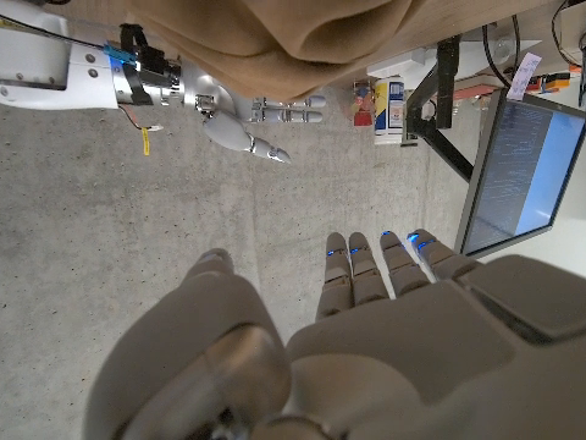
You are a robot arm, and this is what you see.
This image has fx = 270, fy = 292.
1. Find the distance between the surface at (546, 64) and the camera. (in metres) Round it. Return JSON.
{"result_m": 0.81}
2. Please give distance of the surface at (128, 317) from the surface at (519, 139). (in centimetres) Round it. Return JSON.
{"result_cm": 111}
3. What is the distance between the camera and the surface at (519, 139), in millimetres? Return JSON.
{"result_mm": 614}
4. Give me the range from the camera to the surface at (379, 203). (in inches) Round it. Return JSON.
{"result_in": 54}
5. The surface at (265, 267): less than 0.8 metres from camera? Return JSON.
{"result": false}
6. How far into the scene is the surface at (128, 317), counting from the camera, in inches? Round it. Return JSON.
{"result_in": 32}
